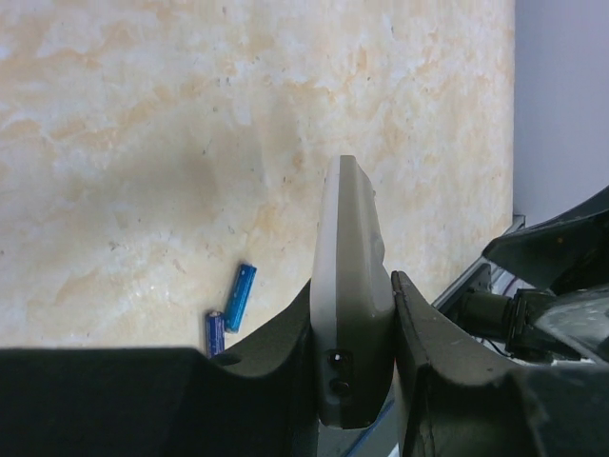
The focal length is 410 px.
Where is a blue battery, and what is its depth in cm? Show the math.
Location: (237, 300)
Endpoints: (228, 331), (248, 265)
Apparent size = sqrt((248 - 228)^2 + (331 - 265)^2) = 69 px
Real size ≈ 4.2 cm
Depth = focal length * real size / apparent size = 410 * 4.2 / 69 = 25.0 cm
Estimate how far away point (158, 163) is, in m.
0.21
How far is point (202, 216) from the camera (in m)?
0.24
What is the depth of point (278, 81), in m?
0.27
